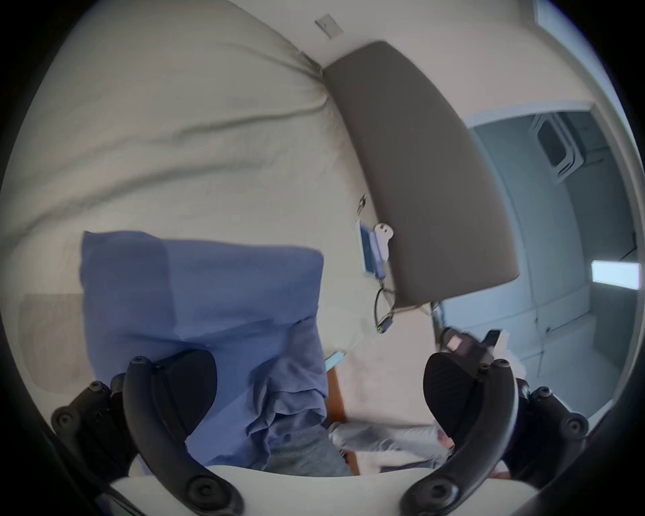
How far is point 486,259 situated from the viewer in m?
0.50

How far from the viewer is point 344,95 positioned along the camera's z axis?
78.3 centimetres

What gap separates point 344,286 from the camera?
0.41 metres

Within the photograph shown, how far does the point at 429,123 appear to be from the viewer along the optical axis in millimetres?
575

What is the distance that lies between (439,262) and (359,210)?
342 mm

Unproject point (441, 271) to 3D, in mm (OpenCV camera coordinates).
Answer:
(417, 44, 591)

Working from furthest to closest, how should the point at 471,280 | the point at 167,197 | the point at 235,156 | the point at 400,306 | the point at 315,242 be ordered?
the point at 400,306, the point at 471,280, the point at 315,242, the point at 235,156, the point at 167,197

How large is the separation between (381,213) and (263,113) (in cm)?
55.1

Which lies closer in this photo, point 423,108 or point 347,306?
point 347,306

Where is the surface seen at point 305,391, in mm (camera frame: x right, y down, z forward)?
(-15, 115, 140)

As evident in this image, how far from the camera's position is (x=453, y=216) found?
1.847 feet

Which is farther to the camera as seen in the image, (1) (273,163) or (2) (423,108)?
(2) (423,108)

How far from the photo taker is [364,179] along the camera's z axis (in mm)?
743

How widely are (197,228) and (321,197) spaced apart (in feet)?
0.99

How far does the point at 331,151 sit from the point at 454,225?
1.620 ft

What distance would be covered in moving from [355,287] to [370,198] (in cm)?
43.2

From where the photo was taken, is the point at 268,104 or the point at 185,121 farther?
the point at 268,104

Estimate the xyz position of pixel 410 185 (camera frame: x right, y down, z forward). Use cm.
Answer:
(33.2, -27.6, 64.1)

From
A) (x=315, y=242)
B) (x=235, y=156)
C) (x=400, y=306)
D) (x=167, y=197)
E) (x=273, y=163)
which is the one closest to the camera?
(x=167, y=197)

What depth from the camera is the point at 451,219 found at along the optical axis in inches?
22.32

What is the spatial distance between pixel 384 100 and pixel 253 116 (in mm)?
758

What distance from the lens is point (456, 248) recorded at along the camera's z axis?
56.0cm

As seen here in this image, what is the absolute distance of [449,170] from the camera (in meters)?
0.56
